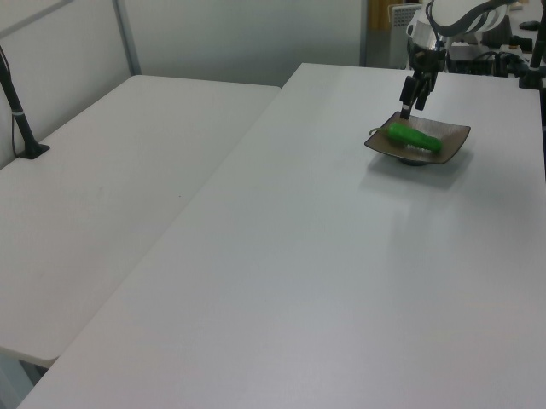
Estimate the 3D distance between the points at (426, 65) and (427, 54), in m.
0.023
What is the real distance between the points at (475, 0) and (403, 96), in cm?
27.6
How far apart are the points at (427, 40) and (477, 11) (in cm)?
17.7
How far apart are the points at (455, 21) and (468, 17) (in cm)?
2.6
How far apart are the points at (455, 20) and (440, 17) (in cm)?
3.0
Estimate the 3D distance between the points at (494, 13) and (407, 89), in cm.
23.5
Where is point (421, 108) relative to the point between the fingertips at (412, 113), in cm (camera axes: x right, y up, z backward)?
2.9, 1.8, -2.7
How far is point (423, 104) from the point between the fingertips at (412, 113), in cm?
4.7
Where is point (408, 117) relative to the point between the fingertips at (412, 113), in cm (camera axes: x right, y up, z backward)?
-2.2, -1.6, 4.3
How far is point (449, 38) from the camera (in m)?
1.159
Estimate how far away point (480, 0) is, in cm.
97.7
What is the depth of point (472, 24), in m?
1.027
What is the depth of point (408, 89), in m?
1.198
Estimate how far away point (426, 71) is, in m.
1.197
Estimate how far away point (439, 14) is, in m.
1.028
